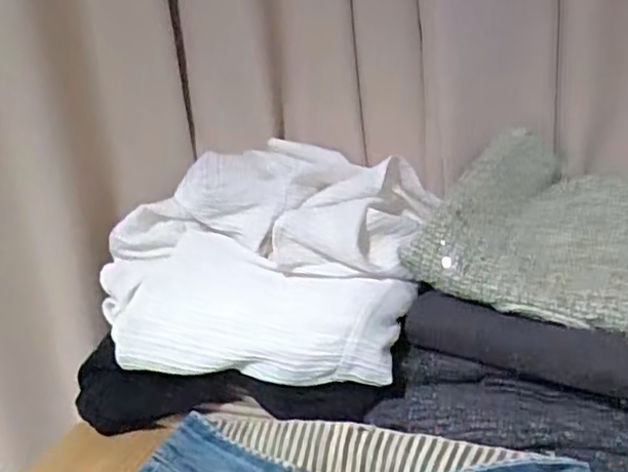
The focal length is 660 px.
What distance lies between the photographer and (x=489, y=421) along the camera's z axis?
530mm

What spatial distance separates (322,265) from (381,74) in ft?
0.689

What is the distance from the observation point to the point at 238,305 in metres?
0.580

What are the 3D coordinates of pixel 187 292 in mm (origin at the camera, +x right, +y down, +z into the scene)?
(-114, 51, 591)

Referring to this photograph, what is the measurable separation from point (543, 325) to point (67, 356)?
63.8cm

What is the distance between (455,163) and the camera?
97.0 cm

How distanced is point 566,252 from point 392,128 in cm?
31.3

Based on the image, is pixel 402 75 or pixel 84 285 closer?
pixel 402 75

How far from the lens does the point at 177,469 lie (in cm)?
55.2

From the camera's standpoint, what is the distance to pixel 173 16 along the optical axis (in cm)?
71.9

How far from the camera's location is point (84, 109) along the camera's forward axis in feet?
2.666

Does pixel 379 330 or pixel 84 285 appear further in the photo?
pixel 84 285

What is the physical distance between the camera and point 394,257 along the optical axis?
611 millimetres

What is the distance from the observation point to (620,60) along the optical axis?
0.685 m

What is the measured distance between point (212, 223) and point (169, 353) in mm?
137

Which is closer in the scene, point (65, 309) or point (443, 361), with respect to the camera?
point (443, 361)

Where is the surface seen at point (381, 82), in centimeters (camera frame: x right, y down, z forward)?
(7.1, -16.2, 69.0)

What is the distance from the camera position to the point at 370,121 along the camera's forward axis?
83.0 cm

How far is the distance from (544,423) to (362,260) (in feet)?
0.657

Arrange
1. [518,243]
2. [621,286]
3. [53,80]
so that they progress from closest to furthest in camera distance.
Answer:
[621,286]
[518,243]
[53,80]

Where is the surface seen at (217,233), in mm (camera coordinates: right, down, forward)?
(-95, -3, 643)

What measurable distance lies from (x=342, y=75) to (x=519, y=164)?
20.7 centimetres

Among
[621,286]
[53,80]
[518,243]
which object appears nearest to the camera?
[621,286]
